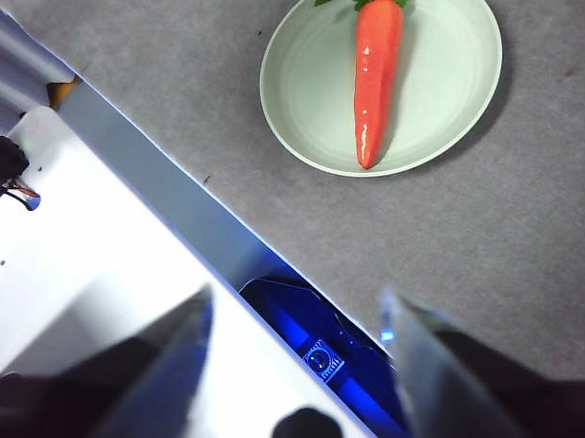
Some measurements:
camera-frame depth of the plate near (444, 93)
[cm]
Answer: About 34.9cm.
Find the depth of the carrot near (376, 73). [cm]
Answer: About 34.3cm.
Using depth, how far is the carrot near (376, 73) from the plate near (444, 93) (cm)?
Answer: About 5.9cm.
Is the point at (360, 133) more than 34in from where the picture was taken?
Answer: No.
